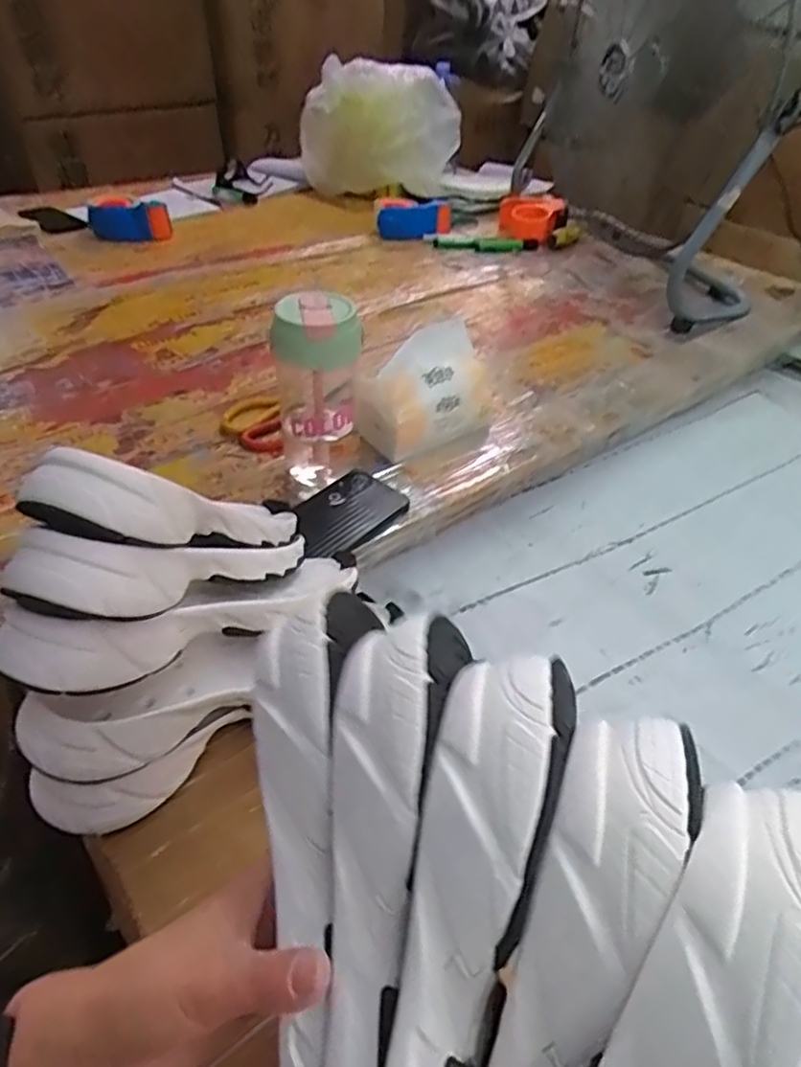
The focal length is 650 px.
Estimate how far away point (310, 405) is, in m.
0.633
